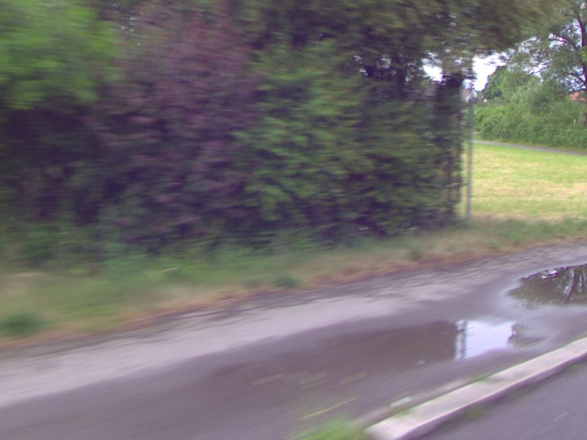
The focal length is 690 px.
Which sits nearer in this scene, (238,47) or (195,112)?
(195,112)

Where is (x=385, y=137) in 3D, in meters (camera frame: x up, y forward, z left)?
(0.96, 8.26, -1.10)

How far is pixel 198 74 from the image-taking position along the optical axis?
670cm

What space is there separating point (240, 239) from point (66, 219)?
183cm

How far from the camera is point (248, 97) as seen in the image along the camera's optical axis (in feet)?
24.8

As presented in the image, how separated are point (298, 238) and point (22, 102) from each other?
131 inches

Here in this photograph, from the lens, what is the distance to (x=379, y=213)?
899 cm

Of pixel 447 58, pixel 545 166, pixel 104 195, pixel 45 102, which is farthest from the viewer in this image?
pixel 545 166

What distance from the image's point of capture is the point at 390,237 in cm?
858

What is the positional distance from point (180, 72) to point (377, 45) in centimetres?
278

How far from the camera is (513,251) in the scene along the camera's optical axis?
8574 mm

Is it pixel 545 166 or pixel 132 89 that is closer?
pixel 132 89

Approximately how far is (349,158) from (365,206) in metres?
1.36

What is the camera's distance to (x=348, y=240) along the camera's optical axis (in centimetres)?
850

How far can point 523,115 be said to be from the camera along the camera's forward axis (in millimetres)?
58112

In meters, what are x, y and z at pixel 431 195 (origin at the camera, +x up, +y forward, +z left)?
(0.33, 9.53, -1.88)

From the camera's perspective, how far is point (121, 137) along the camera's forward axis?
6432mm

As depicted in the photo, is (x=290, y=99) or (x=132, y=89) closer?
(x=132, y=89)

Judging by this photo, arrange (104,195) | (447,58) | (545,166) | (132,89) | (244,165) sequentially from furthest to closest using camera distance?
(545,166) → (447,58) → (104,195) → (244,165) → (132,89)

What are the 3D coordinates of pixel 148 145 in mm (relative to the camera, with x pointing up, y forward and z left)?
(693, 6565, 1411)

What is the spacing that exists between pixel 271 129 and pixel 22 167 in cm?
253

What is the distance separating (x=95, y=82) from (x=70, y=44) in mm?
483

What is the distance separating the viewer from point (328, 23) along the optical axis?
26.6ft
